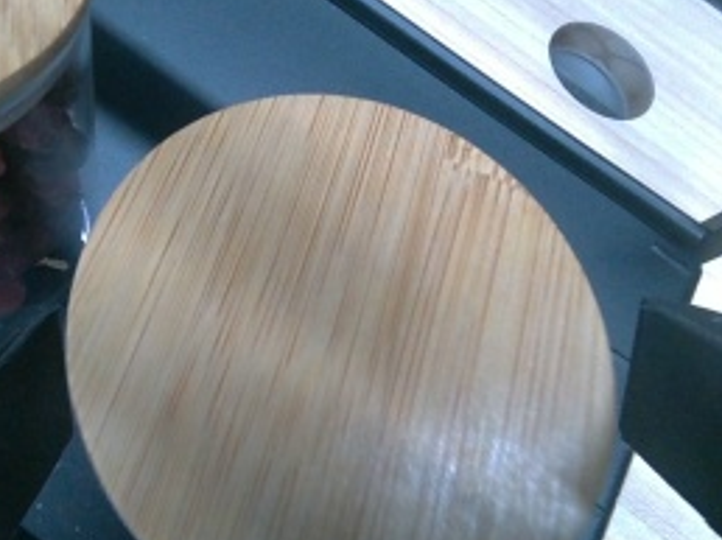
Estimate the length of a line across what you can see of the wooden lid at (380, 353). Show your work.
Physical size ~ 6.7 cm
Endpoints: (68, 353), (608, 353)
Size in the image = 608 - 68 = 540 px
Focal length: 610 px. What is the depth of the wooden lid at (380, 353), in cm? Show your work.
Depth = focal length * physical size / size in the image = 610 * 6.7 / 540 = 7.6 cm
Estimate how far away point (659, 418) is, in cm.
8.4
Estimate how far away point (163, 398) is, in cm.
6.4
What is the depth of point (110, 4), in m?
0.190
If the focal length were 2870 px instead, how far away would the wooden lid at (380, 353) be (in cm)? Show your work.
Depth = focal length * physical size / size in the image = 2870 * 6.7 / 540 = 35.6 cm
